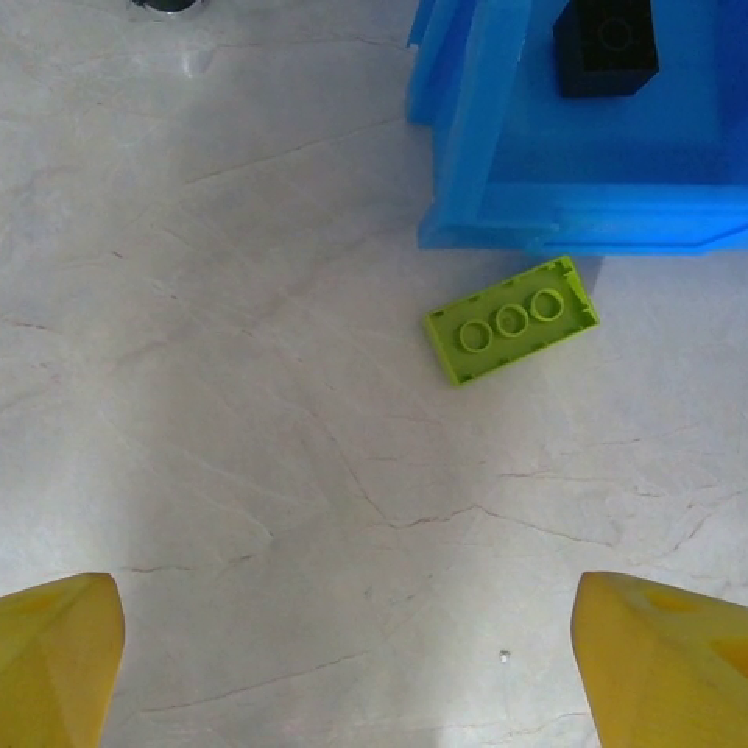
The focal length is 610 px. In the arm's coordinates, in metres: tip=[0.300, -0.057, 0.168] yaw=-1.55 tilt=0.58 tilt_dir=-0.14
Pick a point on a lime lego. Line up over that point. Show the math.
Lime lego: at (515, 320)
Going straight down, the gripper lands at: (305, 509)
Error right in the picture ≈ 0.084 m
Error up in the picture ≈ 0.073 m
Picture right, in the arm's axes = (cos(yaw), sin(yaw)) = (cos(-1.55), sin(-1.55)) = (0.021, -1.000)
Picture up, in the arm's axes = (-sin(yaw), cos(yaw)) = (1.000, 0.021)
Move = error right × picture right + error up × picture up = 0.084 × (0.021, -1.000) + 0.073 × (1.000, 0.021) = (0.075, -0.082) m
New position = tip + move = (0.300, -0.057) + (0.075, -0.082) = (0.375, -0.139) m
Distance to move = √(0.075² + (-0.082)²) = 0.111 m
Lined up before moving (within 0.02 m)? 0.111 ≥ 0.02, so no
